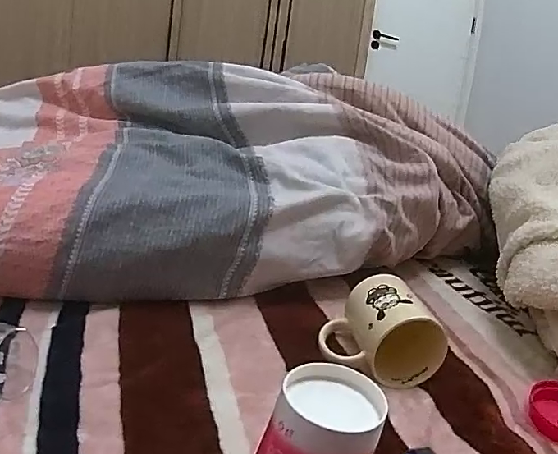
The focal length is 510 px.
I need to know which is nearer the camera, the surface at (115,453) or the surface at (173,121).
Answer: Looks like the surface at (115,453).
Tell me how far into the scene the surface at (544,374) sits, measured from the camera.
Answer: That's 52.6 cm.
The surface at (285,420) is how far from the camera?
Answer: Close to 23.0 cm.
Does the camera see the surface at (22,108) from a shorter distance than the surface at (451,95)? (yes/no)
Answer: yes
